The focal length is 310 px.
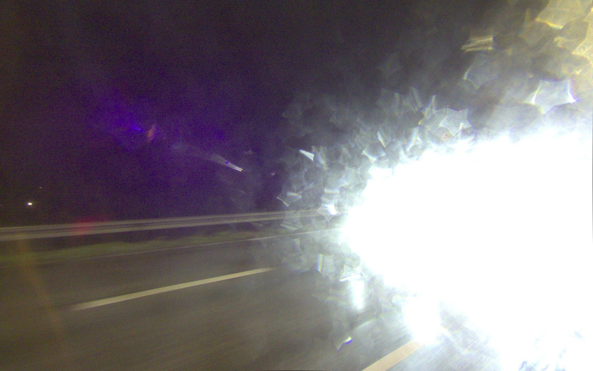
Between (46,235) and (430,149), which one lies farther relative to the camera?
(430,149)

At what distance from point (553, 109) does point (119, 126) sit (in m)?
50.4

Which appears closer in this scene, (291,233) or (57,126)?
(291,233)

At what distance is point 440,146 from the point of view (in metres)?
25.6

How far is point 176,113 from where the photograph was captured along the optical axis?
28.5 m

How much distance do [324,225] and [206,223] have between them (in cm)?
480

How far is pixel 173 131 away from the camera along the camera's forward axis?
22.4m

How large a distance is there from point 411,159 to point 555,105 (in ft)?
98.4

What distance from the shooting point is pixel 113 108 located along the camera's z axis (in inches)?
1128

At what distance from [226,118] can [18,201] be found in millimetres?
16897

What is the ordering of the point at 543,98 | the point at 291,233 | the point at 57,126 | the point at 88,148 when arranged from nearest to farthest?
the point at 291,233 < the point at 57,126 < the point at 88,148 < the point at 543,98

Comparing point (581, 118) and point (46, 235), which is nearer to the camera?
point (46, 235)

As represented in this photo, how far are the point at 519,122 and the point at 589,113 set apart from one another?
37390 mm

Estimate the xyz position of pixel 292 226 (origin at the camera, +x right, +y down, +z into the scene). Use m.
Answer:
(0.02, 1.64, 11.69)

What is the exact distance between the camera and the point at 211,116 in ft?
95.9

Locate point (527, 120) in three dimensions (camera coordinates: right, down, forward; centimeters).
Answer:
(3201, -806, 4167)

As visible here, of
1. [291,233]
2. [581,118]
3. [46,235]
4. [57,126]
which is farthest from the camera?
[581,118]

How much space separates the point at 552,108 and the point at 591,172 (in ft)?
74.9

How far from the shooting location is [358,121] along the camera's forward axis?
102ft

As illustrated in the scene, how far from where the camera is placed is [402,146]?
2184 centimetres

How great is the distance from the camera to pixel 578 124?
2413 inches

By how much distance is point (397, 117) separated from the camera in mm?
24936

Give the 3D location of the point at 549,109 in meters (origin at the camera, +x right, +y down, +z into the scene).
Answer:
(35.06, -9.48, 41.85)
